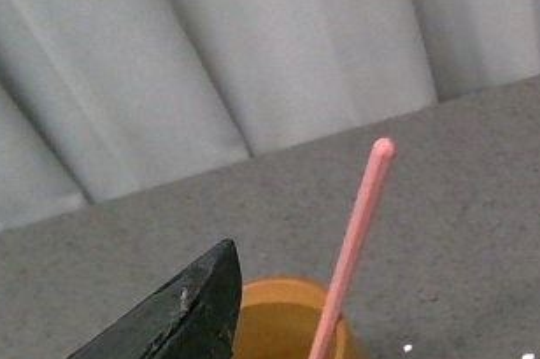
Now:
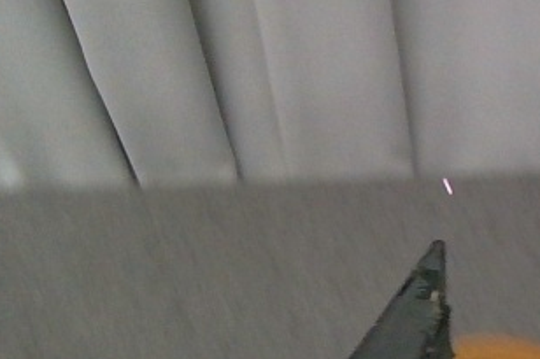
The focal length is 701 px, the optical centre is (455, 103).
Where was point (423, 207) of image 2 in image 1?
[259, 184]
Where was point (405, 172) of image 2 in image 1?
[240, 155]
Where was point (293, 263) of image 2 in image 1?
[147, 266]
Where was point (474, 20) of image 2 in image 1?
[253, 8]
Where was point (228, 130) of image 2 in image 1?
[63, 162]
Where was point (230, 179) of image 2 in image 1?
[80, 207]
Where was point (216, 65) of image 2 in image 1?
[29, 107]
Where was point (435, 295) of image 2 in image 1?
on the gripper
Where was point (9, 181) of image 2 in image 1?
out of view
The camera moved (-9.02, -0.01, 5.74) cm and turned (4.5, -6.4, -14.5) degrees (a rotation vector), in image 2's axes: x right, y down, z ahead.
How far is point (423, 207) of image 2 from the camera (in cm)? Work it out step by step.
Match in image 1: (259, 184)
Lens distortion: small
With the camera's turn undone = (259, 184) rotated by (-4.5, 6.4, 14.5) degrees = (319, 196)
Parallax in x = 319 - 423 = -104 px
Pixels from centre = 319 - 455 = -136 px
Depth = (focal length · move right - pixels from centre · move ahead) / parallax = (701 · (-9.02) - (-136) · 5.74) / (-104) = (-6323.02 - (-780.64)) / (-104) = -5542.38 / (-104) = 53.3 cm
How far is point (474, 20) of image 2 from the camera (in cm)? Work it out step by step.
Match in image 1: (253, 8)
Lens distortion: small
With the camera's turn undone = (253, 8) rotated by (-4.5, 6.4, 14.5) degrees = (358, 28)
Parallax in x = 358 - 474 = -116 px
Pixels from centre = 358 - 455 = -97 px
Depth = (focal length · move right - pixels from centre · move ahead) / parallax = (701 · (-9.02) - (-97) · 5.74) / (-116) = (-6323.02 - (-556.78)) / (-116) = -5766.24 / (-116) = 49.7 cm
